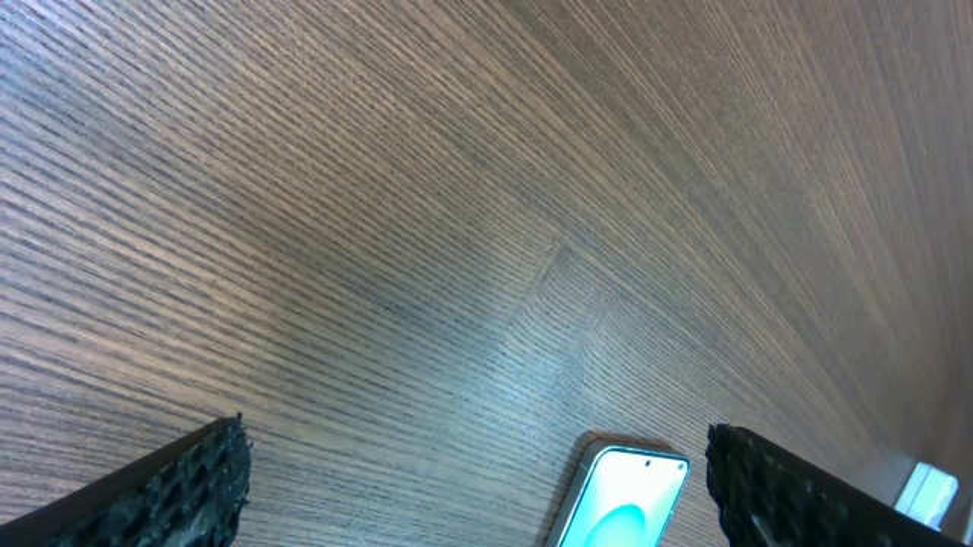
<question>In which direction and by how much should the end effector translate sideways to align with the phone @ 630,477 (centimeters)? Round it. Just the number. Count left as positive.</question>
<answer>-6</answer>
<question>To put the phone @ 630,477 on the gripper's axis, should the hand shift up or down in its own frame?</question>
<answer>down</answer>
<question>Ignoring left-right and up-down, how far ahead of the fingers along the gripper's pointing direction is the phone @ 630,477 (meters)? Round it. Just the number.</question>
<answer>0.08</answer>
